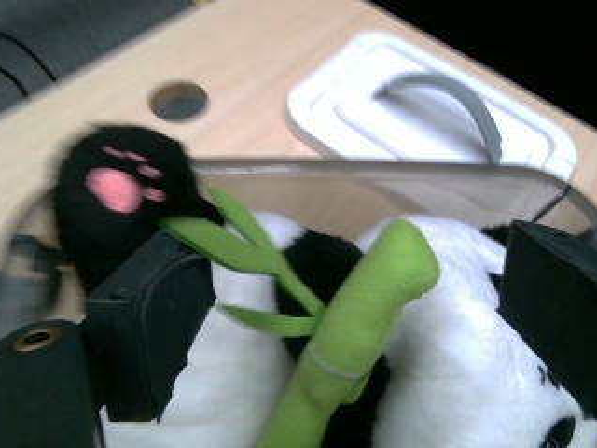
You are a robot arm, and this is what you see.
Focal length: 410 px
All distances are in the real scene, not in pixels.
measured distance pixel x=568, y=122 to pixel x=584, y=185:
8cm
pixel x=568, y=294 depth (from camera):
7cm
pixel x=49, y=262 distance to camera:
15cm
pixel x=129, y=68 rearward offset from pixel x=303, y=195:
19cm
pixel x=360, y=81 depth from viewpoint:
38cm
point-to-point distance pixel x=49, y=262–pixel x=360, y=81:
32cm
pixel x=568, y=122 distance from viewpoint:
39cm
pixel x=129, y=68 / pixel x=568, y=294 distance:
39cm
